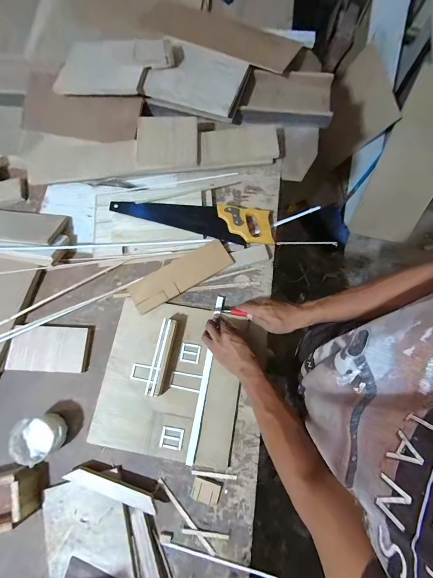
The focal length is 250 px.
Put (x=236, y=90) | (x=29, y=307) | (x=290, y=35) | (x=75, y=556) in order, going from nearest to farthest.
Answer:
1. (x=75, y=556)
2. (x=29, y=307)
3. (x=236, y=90)
4. (x=290, y=35)

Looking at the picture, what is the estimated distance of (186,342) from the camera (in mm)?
580

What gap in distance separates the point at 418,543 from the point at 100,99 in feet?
3.264

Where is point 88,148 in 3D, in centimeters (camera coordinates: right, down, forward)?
(-35.7, -38.8, 71.0)

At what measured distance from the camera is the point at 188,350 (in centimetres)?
57.7

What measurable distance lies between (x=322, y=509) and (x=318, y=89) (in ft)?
3.197

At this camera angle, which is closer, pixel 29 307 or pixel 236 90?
pixel 29 307

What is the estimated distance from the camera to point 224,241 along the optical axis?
0.637 metres

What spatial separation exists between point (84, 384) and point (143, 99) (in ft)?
2.577

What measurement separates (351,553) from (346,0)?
7.153 feet

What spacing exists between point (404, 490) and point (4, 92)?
1.226 m

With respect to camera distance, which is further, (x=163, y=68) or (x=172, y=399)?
(x=163, y=68)

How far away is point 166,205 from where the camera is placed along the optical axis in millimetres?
655

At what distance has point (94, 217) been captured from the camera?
688mm

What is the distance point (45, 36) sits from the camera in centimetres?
97.4

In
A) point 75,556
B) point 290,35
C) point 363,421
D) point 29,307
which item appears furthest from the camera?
point 290,35

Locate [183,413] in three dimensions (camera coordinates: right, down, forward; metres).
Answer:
(-0.074, 0.278, 0.539)

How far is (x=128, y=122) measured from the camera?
0.732 meters

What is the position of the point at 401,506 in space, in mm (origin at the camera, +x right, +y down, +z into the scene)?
(124, 146, 158)

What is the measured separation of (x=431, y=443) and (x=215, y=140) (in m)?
0.759

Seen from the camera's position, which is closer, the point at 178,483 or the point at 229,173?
the point at 178,483

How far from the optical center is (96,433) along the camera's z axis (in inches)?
20.79

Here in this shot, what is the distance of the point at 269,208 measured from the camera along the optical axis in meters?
0.682
